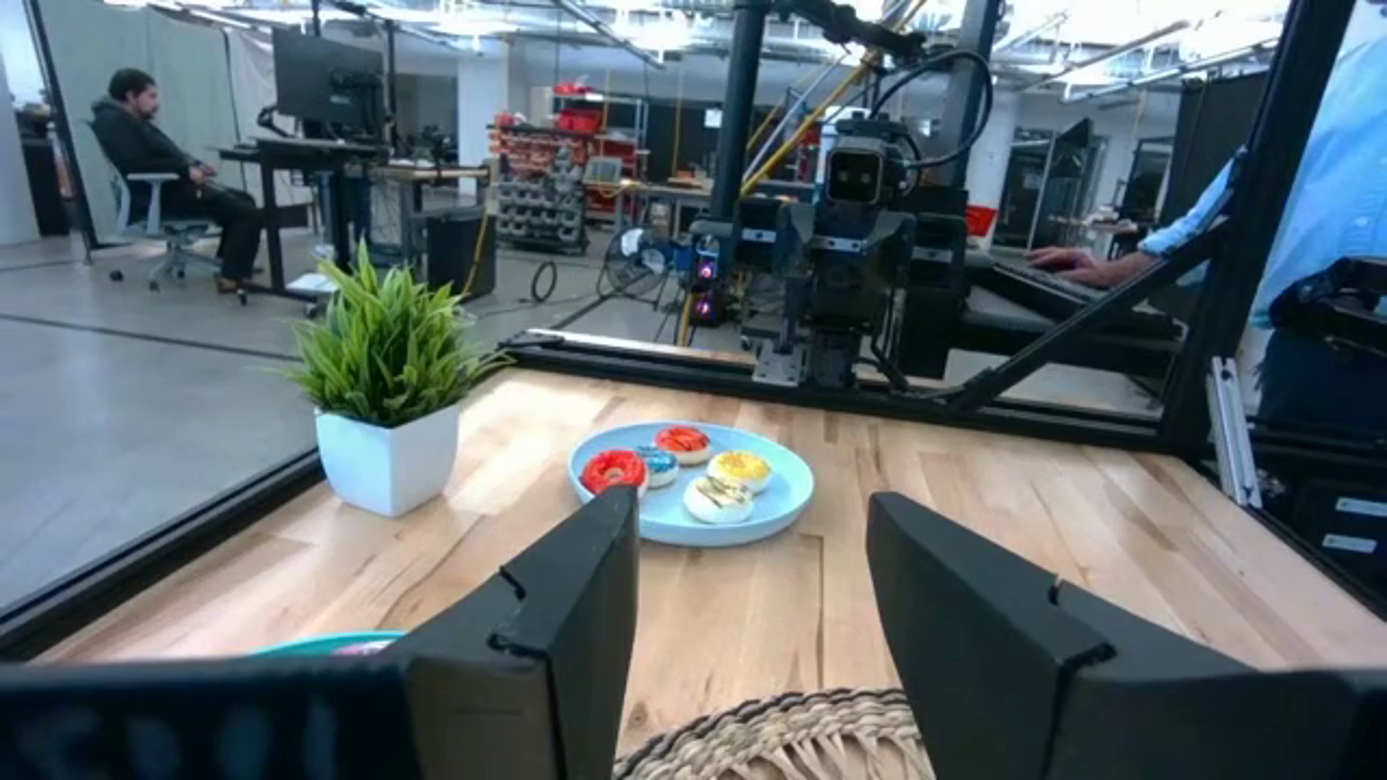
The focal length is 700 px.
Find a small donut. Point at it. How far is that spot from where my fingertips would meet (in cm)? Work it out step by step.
Where the fingertips would meet: at (764, 520), depth ≈ 11.0 cm
Small donut: at (614, 466), depth ≈ 58.5 cm
Ahead = object depth − fingertip depth = 58.5 − 11.0 = 47.5 cm
Right of the fingertips ≈ -8.1 cm
Down from the fingertips ≈ 3.9 cm
Distance = √(ahead² + right² + down²) = √(47.5² + (-8.1)² + 3.9²) = 48.3 cm
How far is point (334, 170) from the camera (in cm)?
367.1
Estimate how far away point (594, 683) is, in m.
0.076
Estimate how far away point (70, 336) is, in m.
3.386
